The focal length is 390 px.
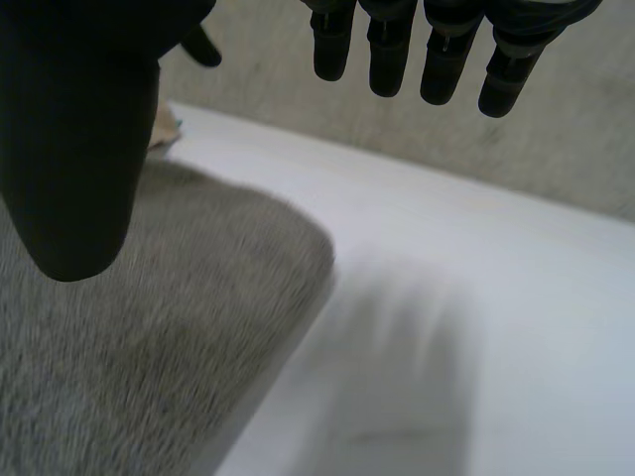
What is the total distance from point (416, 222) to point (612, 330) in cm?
18.2

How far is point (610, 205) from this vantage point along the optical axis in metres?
0.53

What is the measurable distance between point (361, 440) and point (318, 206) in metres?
0.26

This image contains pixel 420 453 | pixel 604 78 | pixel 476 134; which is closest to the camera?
pixel 420 453

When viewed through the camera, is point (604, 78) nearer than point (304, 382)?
No

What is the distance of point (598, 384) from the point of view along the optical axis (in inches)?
8.62

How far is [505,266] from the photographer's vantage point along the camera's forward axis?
0.34 m

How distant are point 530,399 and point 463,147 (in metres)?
0.46

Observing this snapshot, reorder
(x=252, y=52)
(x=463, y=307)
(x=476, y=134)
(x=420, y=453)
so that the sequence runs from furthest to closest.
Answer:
1. (x=252, y=52)
2. (x=476, y=134)
3. (x=463, y=307)
4. (x=420, y=453)

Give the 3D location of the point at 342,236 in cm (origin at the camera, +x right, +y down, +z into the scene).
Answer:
(2.5, 0.1, 33.9)

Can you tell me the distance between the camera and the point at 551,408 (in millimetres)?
198

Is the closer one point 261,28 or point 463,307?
point 463,307

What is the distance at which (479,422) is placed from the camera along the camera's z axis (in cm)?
18.4

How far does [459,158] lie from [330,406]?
20.21 inches

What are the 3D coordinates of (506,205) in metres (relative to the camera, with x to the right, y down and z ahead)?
(0.250, -0.038, 0.506)

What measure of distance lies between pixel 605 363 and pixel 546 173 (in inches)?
15.38

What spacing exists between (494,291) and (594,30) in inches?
15.98

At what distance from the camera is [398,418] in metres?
0.18

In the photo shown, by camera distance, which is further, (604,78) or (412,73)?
(412,73)

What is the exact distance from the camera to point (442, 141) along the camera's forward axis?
0.61 metres

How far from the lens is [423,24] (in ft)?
1.84

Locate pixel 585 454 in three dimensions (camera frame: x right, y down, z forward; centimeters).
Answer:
(12.4, 10.0, 17.7)

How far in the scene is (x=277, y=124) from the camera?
0.73 m
